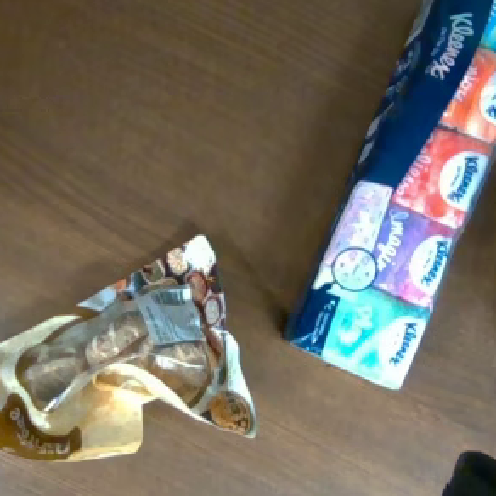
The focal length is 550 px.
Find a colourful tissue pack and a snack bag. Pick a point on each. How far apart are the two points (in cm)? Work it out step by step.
Colourful tissue pack: at (483, 26), depth ≈ 33.1 cm
Snack bag: at (50, 393), depth ≈ 36.0 cm
Difference across the image ≈ 35.2 cm
Depth difference = 36.0 - 33.1 = 2.9 cm
Distance = √(difference across the image² + depth difference²) = √(35.2² + 2.9²) = 35.3 cm
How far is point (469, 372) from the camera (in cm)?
38.9
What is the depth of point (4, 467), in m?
0.41
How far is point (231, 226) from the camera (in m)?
0.40
